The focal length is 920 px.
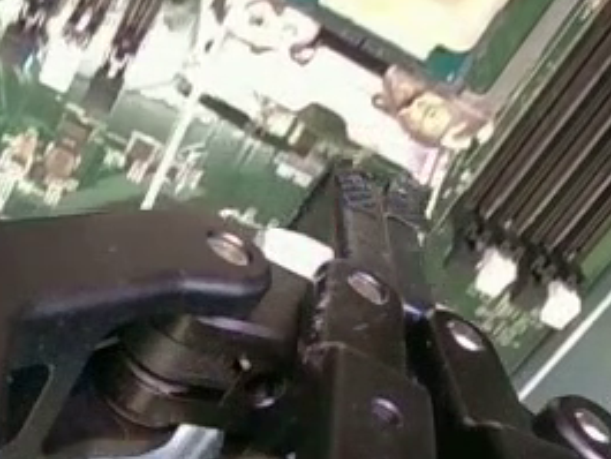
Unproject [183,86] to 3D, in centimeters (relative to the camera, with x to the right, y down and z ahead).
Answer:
(-2.9, -3.4, 22.0)

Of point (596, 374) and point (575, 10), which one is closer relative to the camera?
point (575, 10)

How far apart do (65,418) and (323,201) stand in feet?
0.227

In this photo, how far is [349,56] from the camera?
0.695ft

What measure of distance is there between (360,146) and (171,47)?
0.051 m

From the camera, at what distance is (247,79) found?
21.8cm

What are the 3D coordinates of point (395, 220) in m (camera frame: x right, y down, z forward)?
(0.015, -0.001, 0.154)

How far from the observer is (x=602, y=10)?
0.690 ft

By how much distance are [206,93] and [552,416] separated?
0.129 meters

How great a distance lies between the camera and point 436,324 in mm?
130

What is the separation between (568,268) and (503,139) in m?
0.038

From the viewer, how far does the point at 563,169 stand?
0.749 ft

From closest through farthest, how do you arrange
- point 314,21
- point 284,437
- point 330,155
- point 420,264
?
1. point 284,437
2. point 420,264
3. point 314,21
4. point 330,155

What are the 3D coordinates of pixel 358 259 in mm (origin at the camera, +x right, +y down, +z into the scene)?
(8, 4, 134)

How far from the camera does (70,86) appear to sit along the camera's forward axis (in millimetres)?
200

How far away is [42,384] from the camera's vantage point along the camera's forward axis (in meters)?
0.095

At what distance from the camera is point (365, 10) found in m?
0.203

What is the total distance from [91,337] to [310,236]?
0.063 m

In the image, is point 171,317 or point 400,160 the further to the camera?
point 400,160

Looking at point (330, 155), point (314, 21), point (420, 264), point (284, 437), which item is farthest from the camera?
point (330, 155)

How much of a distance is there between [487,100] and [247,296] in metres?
0.124

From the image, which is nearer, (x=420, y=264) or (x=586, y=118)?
(x=420, y=264)

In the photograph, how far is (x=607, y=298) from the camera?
0.244m
